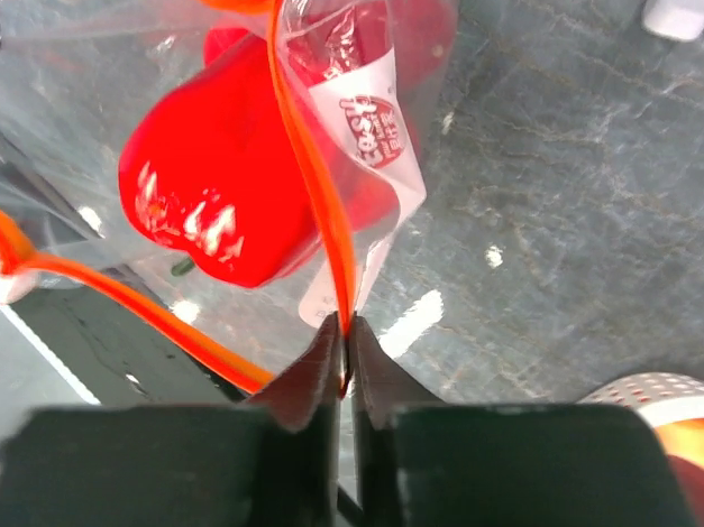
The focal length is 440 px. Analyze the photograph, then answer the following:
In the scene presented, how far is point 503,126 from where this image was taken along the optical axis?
287mm

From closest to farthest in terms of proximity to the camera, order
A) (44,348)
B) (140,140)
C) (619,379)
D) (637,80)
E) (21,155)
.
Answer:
(140,140) < (637,80) < (619,379) < (21,155) < (44,348)

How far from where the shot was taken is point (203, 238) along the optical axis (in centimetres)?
13.3

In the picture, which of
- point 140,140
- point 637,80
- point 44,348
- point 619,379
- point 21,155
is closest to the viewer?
point 140,140

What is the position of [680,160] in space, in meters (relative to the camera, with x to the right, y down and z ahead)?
(0.201, -0.063, 0.266)

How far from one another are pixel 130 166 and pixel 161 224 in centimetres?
2.0

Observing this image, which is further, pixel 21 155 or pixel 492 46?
pixel 21 155

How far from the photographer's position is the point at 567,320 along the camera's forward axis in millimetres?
302

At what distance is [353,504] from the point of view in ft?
1.25

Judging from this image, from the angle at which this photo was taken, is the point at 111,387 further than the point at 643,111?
Yes

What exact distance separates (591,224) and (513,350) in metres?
0.10

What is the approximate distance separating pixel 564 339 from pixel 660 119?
0.15m

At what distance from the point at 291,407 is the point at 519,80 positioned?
10.84 inches

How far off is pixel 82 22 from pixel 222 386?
1.057ft

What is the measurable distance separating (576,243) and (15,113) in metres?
0.47

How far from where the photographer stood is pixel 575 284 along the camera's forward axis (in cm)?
29.6

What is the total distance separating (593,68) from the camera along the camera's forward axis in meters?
0.27

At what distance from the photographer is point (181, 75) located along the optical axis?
0.34m

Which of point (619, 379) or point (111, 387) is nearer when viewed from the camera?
point (619, 379)

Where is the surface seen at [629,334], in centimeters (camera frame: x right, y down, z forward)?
(18.7, 4.8, 29.4)

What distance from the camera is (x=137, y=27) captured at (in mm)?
338

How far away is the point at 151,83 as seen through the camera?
345 mm

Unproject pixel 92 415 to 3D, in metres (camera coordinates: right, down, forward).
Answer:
(-0.020, 0.012, 0.034)
